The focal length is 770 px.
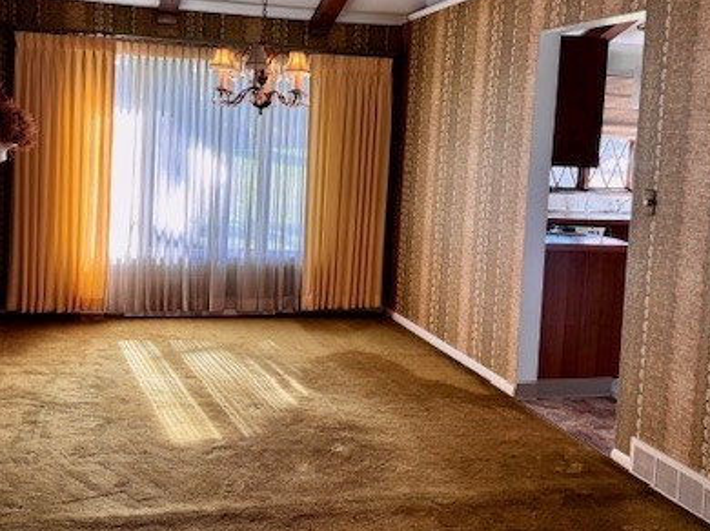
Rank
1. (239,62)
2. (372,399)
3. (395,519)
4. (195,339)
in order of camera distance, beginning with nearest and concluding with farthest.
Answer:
1. (395,519)
2. (239,62)
3. (372,399)
4. (195,339)

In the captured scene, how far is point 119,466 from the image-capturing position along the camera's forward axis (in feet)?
10.7

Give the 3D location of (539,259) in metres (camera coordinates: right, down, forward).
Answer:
(1.04, -0.04, 4.48)

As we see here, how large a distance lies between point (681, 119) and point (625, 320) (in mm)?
957

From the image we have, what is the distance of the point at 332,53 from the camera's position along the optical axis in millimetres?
5895

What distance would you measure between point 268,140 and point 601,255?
8.54ft

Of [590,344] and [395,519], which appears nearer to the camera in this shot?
[395,519]

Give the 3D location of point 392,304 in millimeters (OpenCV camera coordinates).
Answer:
(289, 303, 6268)

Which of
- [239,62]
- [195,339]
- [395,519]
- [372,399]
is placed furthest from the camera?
[195,339]

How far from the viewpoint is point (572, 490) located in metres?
3.40

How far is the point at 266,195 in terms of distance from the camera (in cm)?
597

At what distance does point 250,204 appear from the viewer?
594 cm

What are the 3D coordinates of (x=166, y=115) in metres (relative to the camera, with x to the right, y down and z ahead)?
(-1.41, -1.12, 5.61)

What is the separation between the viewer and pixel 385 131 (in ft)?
20.0

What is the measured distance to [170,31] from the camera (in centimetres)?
561

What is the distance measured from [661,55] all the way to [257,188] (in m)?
3.30

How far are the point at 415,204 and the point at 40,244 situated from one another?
2776 millimetres

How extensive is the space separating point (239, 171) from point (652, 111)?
10.7 feet

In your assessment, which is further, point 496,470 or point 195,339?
point 195,339

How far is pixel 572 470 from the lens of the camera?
3.60 m

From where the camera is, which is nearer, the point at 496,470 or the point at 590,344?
the point at 496,470

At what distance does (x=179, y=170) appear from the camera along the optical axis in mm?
5716

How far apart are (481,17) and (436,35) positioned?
663 millimetres
